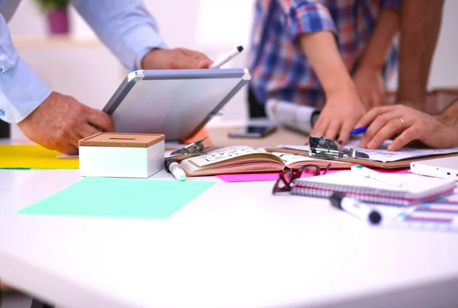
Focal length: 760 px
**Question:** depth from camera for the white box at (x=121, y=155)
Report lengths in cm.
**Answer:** 111.8

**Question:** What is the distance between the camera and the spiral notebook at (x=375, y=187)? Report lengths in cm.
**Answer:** 95.9

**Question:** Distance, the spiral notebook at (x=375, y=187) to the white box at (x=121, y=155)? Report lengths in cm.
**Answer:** 38.1

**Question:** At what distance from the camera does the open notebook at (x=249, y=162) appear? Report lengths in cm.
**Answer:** 115.3

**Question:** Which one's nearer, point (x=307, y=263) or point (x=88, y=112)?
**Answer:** point (x=307, y=263)

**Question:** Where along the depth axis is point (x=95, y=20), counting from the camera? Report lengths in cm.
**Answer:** 162.7

